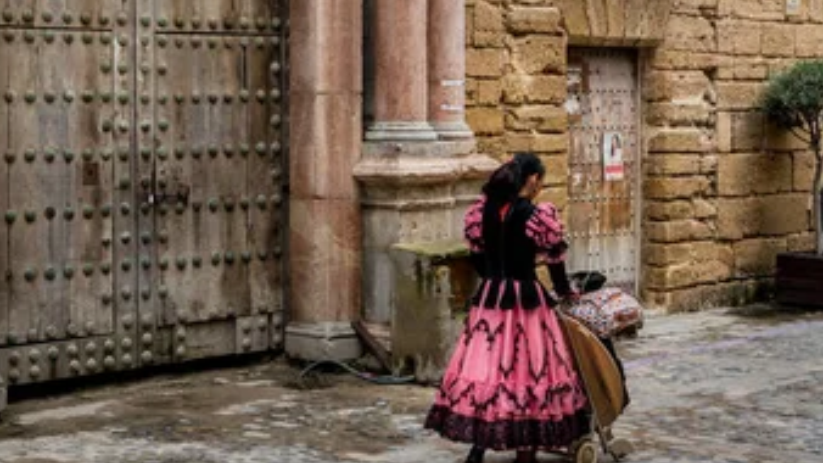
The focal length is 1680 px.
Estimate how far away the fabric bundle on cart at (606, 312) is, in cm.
715.8
